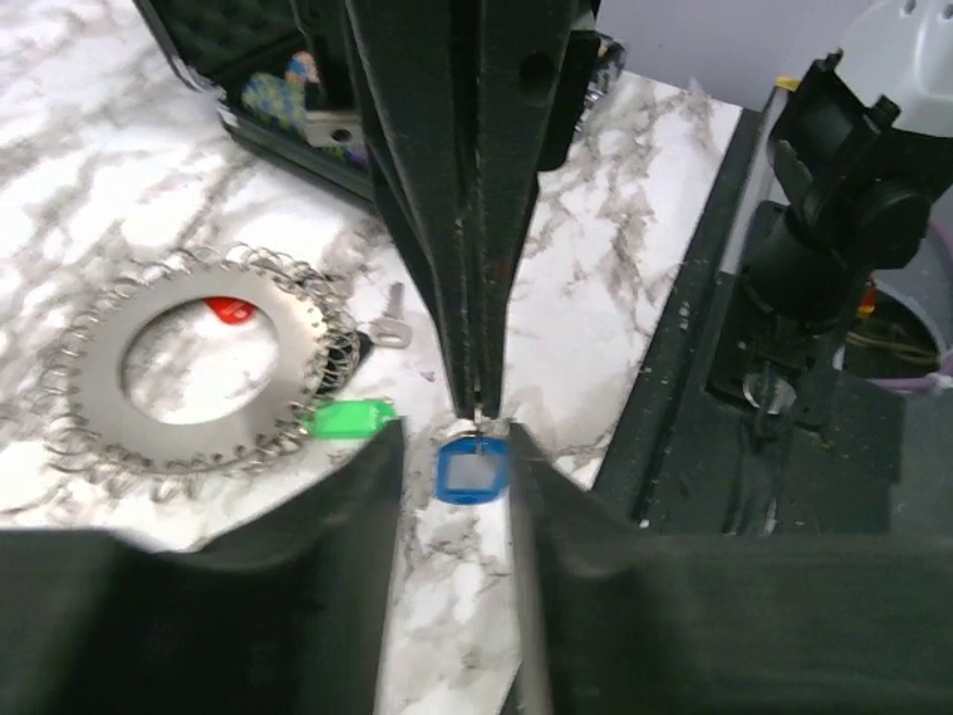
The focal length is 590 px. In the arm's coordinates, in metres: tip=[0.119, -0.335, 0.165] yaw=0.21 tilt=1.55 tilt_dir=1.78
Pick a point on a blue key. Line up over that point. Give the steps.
Blue key: at (471, 462)
Going straight down, the gripper lands at: (453, 457)
Error right in the image: about 0.005 m
Error up in the image: about -0.002 m
Image right, in the arm's axes = (cos(yaw), sin(yaw)) = (cos(0.21), sin(0.21)) = (0.978, 0.208)
Image up, in the arm's axes = (-sin(yaw), cos(yaw)) = (-0.208, 0.978)
Move = error right * image right + error up * image up = 0.005 * (0.978, 0.208) + (-0.002) * (-0.208, 0.978) = (0.005, -0.001) m
New position = tip + move = (0.119, -0.335) + (0.005, -0.001) = (0.124, -0.336) m
Length of the move = sqrt(0.005^2 + (-0.001)^2) = 0.005 m
Already lined up (within 0.02 m)? 0.005 < 0.02, so yes
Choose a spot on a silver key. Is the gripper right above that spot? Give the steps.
Silver key: at (389, 331)
Going straight down, the gripper lands at: (453, 457)
Error right in the image: about -0.037 m
Error up in the image: about 0.159 m
Image right, in the arm's axes = (cos(yaw), sin(yaw)) = (cos(0.21), sin(0.21)) = (0.978, 0.208)
Image up, in the arm's axes = (-sin(yaw), cos(yaw)) = (-0.208, 0.978)
Move = error right * image right + error up * image up = -0.037 * (0.978, 0.208) + 0.159 * (-0.208, 0.978) = (-0.069, 0.148) m
New position = tip + move = (0.119, -0.335) + (-0.069, 0.148) = (0.050, -0.187) m
Length of the move = sqrt((-0.069)^2 + 0.148^2) = 0.163 m
Lined up (within 0.02 m)? 0.163 >= 0.02, so no
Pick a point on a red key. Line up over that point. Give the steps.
Red key: at (233, 312)
Going straight down, the gripper lands at: (453, 457)
Error right in the image: about -0.132 m
Error up in the image: about 0.167 m
Image right, in the arm's axes = (cos(yaw), sin(yaw)) = (cos(0.21), sin(0.21)) = (0.978, 0.208)
Image up, in the arm's axes = (-sin(yaw), cos(yaw)) = (-0.208, 0.978)
Move = error right * image right + error up * image up = -0.132 * (0.978, 0.208) + 0.167 * (-0.208, 0.978) = (-0.164, 0.136) m
New position = tip + move = (0.119, -0.335) + (-0.164, 0.136) = (-0.045, -0.199) m
Length of the move = sqrt((-0.164)^2 + 0.136^2) = 0.213 m
Already lined up (within 0.02 m)? 0.213 >= 0.02, so no
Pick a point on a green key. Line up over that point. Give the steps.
Green key: at (349, 417)
Going straight down, the gripper lands at: (453, 457)
Error right in the image: about -0.052 m
Error up in the image: about 0.095 m
Image right, in the arm's axes = (cos(yaw), sin(yaw)) = (cos(0.21), sin(0.21)) = (0.978, 0.208)
Image up, in the arm's axes = (-sin(yaw), cos(yaw)) = (-0.208, 0.978)
Move = error right * image right + error up * image up = -0.052 * (0.978, 0.208) + 0.095 * (-0.208, 0.978) = (-0.071, 0.082) m
New position = tip + move = (0.119, -0.335) + (-0.071, 0.082) = (0.048, -0.253) m
Length of the move = sqrt((-0.071)^2 + 0.082^2) = 0.108 m
Already lined up (within 0.02 m)? 0.108 >= 0.02, so no
